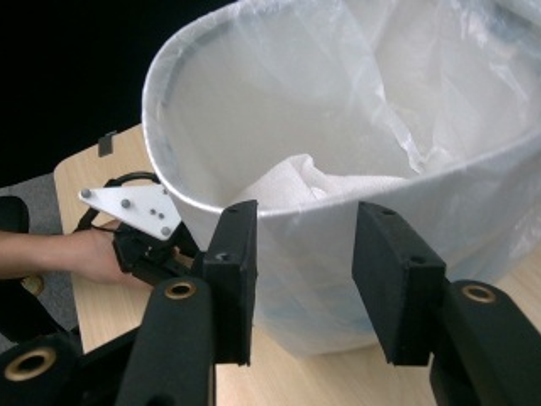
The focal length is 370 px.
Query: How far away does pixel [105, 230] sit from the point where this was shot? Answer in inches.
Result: 14.0
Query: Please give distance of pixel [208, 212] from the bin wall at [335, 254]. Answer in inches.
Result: 2.1
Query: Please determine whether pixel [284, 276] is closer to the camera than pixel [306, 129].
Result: Yes.
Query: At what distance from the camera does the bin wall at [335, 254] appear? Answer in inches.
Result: 5.9
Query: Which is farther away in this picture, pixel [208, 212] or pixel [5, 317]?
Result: pixel [5, 317]
